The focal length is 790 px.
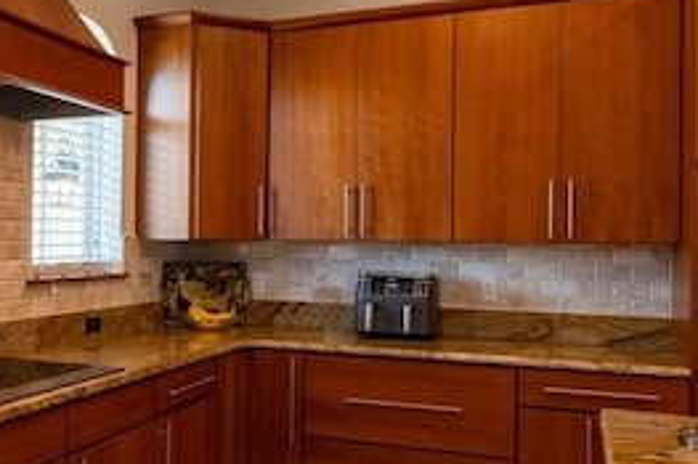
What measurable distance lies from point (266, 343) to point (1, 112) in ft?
5.00

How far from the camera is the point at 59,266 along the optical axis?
129 inches

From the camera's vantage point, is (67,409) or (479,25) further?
(479,25)

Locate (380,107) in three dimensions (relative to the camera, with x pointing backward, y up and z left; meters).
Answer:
(-3.79, 0.59, -0.13)

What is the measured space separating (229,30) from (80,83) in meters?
1.46

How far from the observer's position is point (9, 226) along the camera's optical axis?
2.83m

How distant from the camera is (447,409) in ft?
11.1

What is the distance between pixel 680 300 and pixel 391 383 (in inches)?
48.9

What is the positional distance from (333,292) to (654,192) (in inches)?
61.5

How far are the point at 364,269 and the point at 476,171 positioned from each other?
805 mm

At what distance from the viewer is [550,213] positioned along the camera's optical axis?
3.56 m

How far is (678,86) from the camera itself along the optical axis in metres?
3.42

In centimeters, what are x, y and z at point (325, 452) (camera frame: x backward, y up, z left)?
(-351, -97, 12)

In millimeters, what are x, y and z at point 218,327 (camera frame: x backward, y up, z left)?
(-3898, -477, 662)

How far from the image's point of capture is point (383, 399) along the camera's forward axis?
135 inches

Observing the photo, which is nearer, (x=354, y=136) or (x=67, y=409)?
(x=67, y=409)

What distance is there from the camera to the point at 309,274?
419 centimetres

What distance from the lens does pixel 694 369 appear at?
315cm

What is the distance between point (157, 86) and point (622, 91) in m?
2.05

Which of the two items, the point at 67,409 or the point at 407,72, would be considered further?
the point at 407,72

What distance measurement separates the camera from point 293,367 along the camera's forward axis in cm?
354
